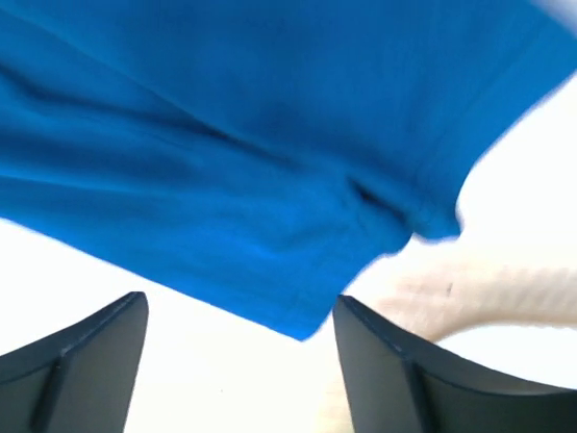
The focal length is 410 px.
Along the tool axis, the blue cloth at [237, 151] sits beyond the tool tip by 8.4 cm.
